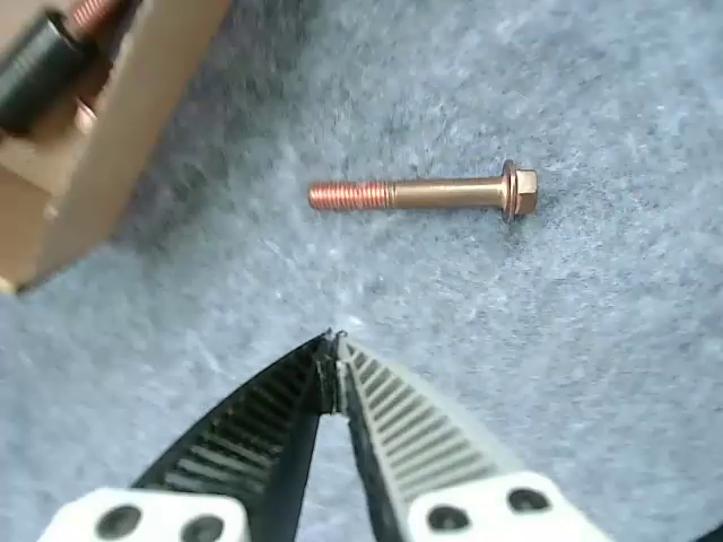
> Next, the distance between the spot at pixel 621,411 and the copper bolt at 425,193. Answer in centimetres. Format: JSON
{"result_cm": 12.3}
> Depth-wise, the spot at pixel 275,448 or the copper bolt at 425,193: which comes first? Format: JSON
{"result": "spot at pixel 275,448"}
> What's the length of the vector from the spot at pixel 520,244 to the spot at pixel 600,267, in centimetres? Format: JSON
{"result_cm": 3.0}
> need distance the spot at pixel 651,168 to the spot at pixel 652,414
Answer in centimetres. Format: JSON
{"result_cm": 10.1}
> Range to the spot at pixel 621,411, in centimetres? Format: JSON
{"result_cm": 20.7}
> What distance separates the spot at pixel 652,414 from the camera, in centimetres? Format: JSON
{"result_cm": 20.6}
> The spot at pixel 651,168 is how far from the camera, in centimetres? Format: JSON
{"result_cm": 17.0}
> Depth to the spot at pixel 600,267, please. Answer in centimetres. Format: JSON
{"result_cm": 18.4}
